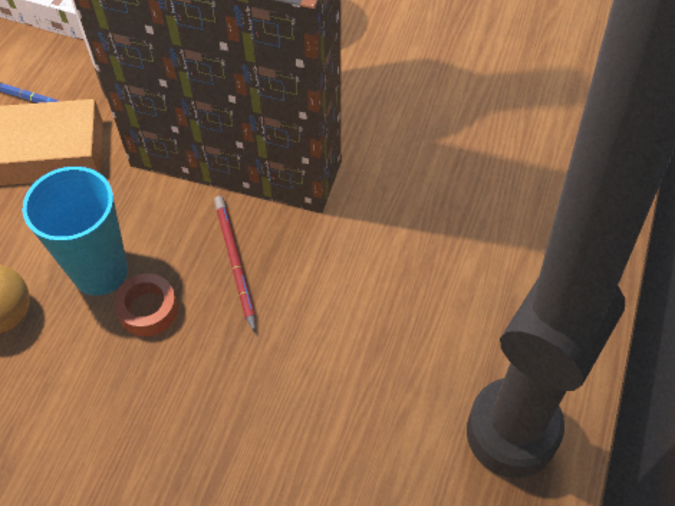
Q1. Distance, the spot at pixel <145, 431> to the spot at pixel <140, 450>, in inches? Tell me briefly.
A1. About 0.6 in apart.

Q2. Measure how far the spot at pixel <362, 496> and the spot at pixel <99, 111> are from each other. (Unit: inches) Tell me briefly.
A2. About 17.4 in apart.

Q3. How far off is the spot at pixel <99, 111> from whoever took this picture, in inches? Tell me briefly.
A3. Roughly 33.5 in.

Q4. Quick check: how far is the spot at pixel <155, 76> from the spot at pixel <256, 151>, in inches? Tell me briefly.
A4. Close to 4.0 in.

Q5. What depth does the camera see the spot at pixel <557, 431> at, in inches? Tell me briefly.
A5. Close to 25.5 in.

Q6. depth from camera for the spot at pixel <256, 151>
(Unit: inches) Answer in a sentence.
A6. It's about 29.1 in away.

